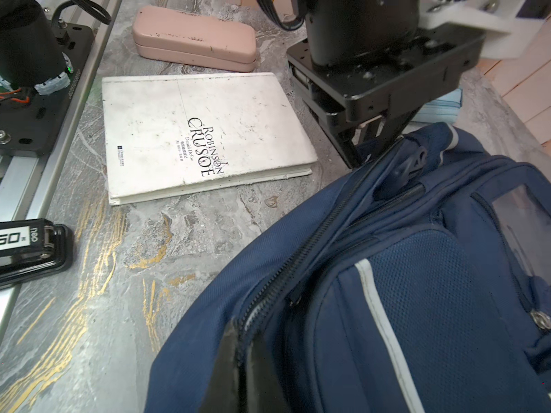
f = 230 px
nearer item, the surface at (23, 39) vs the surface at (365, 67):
surface at (365, 67)
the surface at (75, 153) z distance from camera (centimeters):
20
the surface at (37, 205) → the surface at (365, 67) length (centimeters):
27
